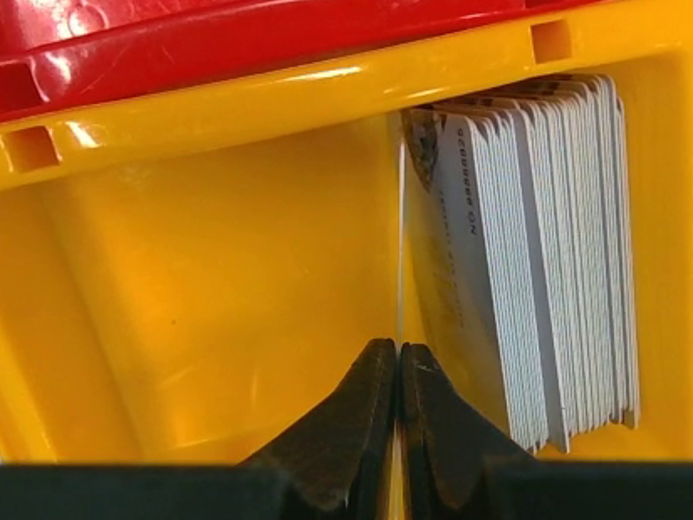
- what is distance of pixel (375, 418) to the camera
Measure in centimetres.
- It's roughly 9.9 cm from the lens.
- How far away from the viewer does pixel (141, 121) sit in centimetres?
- 11.1 cm or so.
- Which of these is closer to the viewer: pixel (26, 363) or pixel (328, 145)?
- Pixel (26, 363) is in front.
